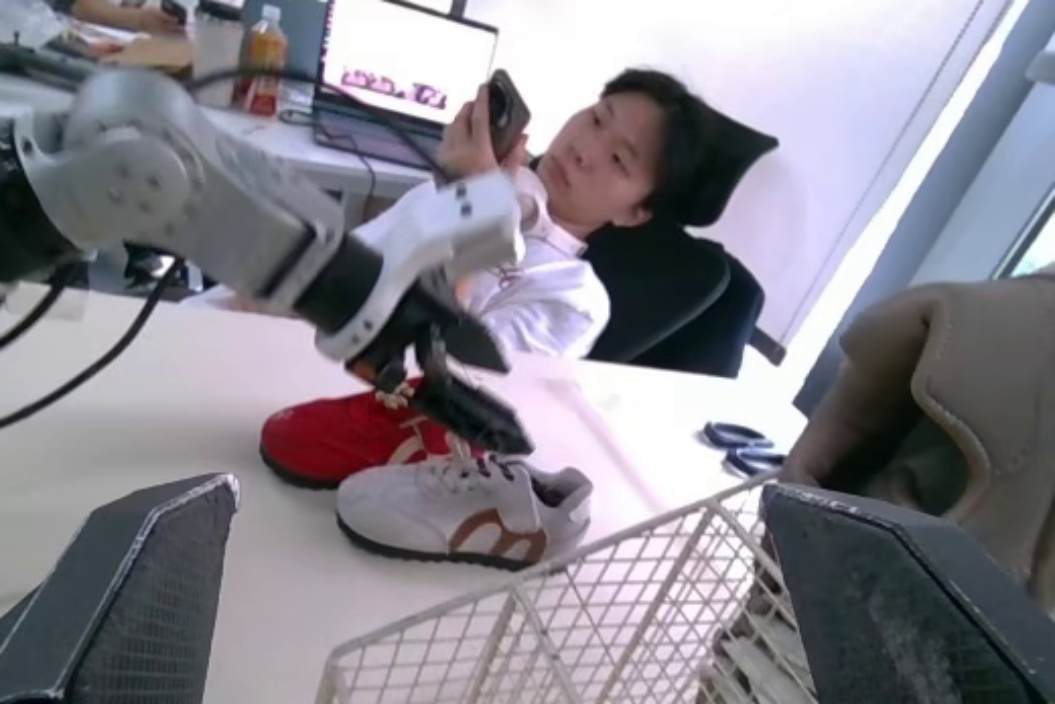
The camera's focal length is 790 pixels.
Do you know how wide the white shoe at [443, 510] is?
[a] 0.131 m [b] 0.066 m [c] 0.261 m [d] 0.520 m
b
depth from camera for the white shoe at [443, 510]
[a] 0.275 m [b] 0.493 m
b
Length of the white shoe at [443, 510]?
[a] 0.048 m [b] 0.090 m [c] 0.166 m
c
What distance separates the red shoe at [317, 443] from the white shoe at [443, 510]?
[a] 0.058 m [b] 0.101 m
b
